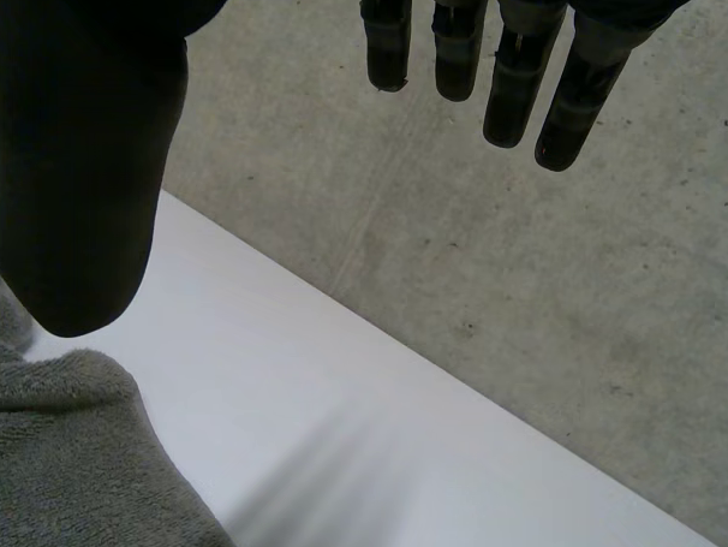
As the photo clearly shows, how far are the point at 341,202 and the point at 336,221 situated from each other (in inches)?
1.20

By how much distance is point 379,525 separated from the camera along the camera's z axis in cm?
41.3

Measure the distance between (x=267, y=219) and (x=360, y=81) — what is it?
0.26 meters

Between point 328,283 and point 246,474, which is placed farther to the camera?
point 328,283

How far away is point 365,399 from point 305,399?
8.5cm

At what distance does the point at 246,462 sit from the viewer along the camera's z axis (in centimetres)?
41.1

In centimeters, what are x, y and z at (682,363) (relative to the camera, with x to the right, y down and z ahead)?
(39.4, 11.1, 58.2)

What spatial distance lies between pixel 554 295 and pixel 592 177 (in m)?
0.16

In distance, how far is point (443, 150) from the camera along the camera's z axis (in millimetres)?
653

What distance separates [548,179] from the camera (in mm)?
608

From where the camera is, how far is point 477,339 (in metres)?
0.67

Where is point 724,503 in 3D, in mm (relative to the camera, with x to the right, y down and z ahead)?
(448, 285, 587)

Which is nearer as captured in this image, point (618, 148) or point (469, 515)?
point (469, 515)

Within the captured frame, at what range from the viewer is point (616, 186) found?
581 millimetres

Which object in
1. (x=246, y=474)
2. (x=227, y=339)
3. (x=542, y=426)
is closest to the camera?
(x=246, y=474)

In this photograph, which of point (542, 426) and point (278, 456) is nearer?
point (278, 456)

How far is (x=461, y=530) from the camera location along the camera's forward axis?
1.469 feet

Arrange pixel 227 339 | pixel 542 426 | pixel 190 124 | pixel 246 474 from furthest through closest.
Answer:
pixel 190 124 > pixel 542 426 > pixel 227 339 > pixel 246 474

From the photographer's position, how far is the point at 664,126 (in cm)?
55.2

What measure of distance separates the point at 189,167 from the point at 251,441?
549 millimetres

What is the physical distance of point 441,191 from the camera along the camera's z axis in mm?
662

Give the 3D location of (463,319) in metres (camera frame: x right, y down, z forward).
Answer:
(0.141, 0.065, 0.677)

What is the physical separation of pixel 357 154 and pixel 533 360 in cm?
38.5
